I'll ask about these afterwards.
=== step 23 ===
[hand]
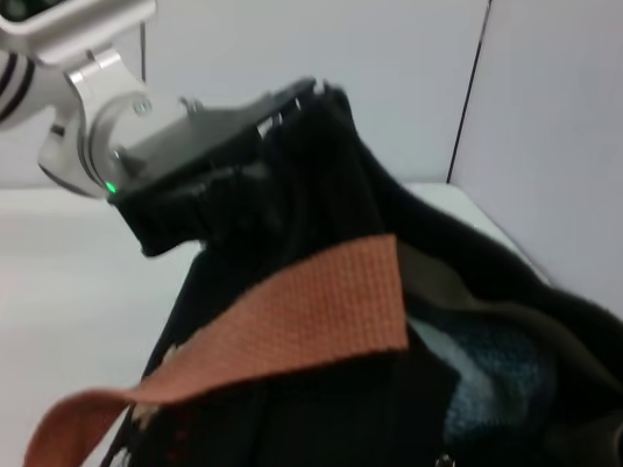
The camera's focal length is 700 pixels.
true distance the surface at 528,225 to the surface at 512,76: 0.17 meters
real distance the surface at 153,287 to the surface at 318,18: 0.35 meters
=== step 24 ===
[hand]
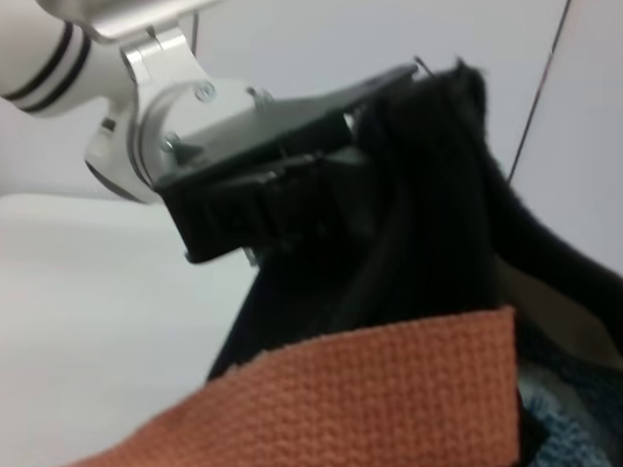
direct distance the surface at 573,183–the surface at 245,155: 0.63 meters
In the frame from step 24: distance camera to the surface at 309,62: 0.76 meters
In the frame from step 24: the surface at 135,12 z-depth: 0.30 meters
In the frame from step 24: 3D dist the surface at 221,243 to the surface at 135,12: 0.13 meters
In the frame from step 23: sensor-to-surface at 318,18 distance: 0.80 meters
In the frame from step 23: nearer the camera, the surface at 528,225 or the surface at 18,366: the surface at 18,366
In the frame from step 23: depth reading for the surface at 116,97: 0.35 meters
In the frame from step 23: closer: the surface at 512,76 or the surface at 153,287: the surface at 153,287
